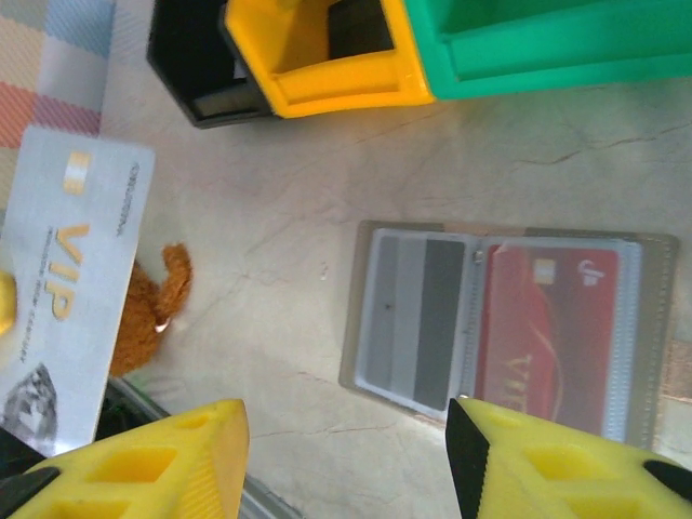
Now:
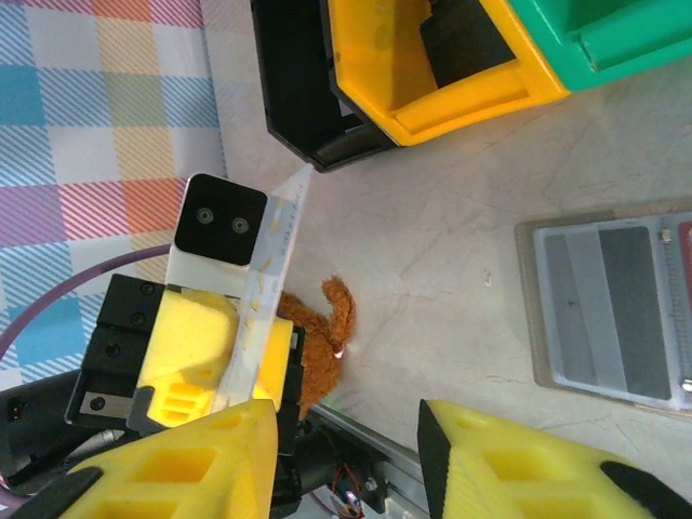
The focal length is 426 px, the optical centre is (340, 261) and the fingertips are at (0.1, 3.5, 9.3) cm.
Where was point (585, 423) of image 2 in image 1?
[372, 430]
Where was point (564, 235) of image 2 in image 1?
[398, 238]
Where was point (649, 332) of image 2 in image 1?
[443, 345]
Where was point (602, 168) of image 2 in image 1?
[445, 184]
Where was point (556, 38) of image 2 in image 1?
[430, 32]
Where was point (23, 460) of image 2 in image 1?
out of view
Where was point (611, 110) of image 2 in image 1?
[464, 134]
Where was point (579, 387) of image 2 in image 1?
[374, 391]
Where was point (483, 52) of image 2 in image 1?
[374, 45]
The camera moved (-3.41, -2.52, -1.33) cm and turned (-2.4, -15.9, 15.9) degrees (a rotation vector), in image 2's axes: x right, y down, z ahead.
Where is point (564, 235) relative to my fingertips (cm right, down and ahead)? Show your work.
Same point in image 1: (398, 238)
Lens distortion: small
With the camera's turn undone = (398, 238) rotated by (2.4, 15.9, -15.9) degrees = (513, 184)
Parallax in x = 513 - 564 = -51 px
Pixels from centre = 513 - 340 = 173 px
Depth = (focal length * move right - pixels from centre * move ahead) / parallax = (426 * (-3.41) - 173 * (-1.33)) / (-51) = (-1452.66 - (-230.09)) / (-51) = -1222.57 / (-51) = 24.0 cm
Right of the camera = (x - centre x) * depth / focal length = (564 - 340) * 24.0 / 426 = 12.6 cm
Down from the camera = (y - centre y) * depth / focal length = (235 - 261) * 24.0 / 426 = -1.5 cm
From the fingertips = (right, down, depth) - fingertips = (12.6, -1.5, 24.0) - (0.1, 3.5, 9.3) = (12.5, -5.0, 14.7) cm
Would closing now pinch that exact spot? no
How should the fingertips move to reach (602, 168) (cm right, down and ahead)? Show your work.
Same point in image 1: (445, 184)
Lens distortion: small
With the camera's turn undone = (445, 184) rotated by (2.4, 15.9, -15.9) degrees = (551, 109)
Parallax in y = 109 - 168 = -59 px
Pixels from centre = 109 - 261 = -152 px
Depth = (focal length * move down - pixels from centre * move ahead) / parallax = (426 * (-2.52) - (-152) * (-1.33)) / (-59) = (-1073.52 - 202.16) / (-59) = -1275.68 / (-59) = 21.6 cm
Right of the camera ≈ 13.5 cm
Down from the camera ≈ -4.7 cm
From the fingertips = (right, down, depth) - fingertips = (13.5, -4.7, 21.6) - (0.1, 3.5, 9.3) = (13.4, -8.2, 12.3) cm
Would closing now pinch that exact spot? no
